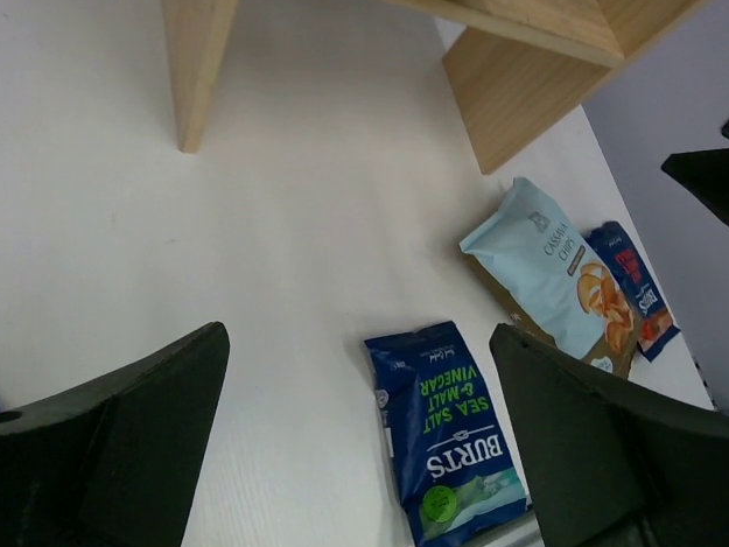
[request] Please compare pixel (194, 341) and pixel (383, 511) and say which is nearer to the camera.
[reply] pixel (194, 341)
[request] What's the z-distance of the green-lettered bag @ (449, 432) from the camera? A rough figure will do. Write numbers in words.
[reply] forty-two centimetres
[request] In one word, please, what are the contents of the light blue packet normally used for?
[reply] Eating
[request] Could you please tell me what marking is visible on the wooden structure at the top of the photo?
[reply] It has a light brown wood-grain pattern.
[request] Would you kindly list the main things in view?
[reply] There are three snack packets on a white surface, part of a wooden structure, and dark gripper fingers at the edges.
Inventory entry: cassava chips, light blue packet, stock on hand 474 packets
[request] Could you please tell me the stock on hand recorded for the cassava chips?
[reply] The recorded stock on hand is 474 packets.
